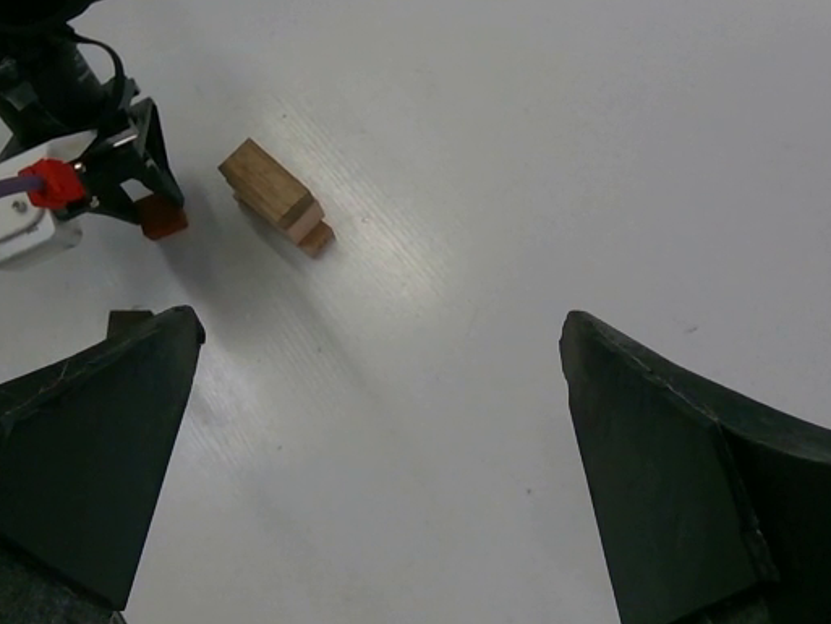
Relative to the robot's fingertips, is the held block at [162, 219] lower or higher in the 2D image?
higher
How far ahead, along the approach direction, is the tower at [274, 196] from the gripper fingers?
0.202 metres
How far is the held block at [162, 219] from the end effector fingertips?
0.351 metres
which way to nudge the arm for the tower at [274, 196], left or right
left
